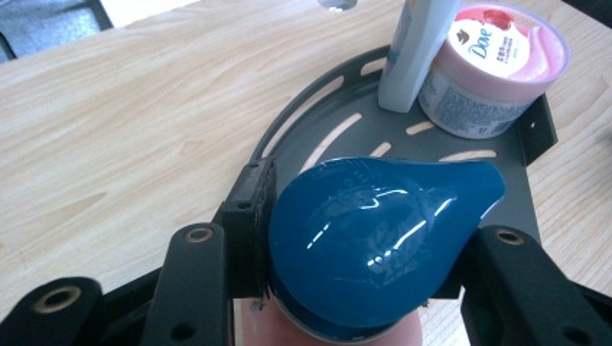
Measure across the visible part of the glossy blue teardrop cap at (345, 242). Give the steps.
True size ≈ 4.7 cm
Opposite edges: (268, 240), (462, 247)
Size in the image = √((462 − 268)² + (247 − 240)²) = 194 px
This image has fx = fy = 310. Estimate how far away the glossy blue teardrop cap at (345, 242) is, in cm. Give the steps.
Depth = focal length × true size / size in the image = 310 × 4.7 / 194 = 7.5 cm
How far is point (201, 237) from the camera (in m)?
0.074
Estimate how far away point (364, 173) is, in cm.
8.1
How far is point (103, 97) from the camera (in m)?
0.290
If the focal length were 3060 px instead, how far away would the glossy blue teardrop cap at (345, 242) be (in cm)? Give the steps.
Depth = focal length × true size / size in the image = 3060 × 4.7 / 194 = 74.1 cm
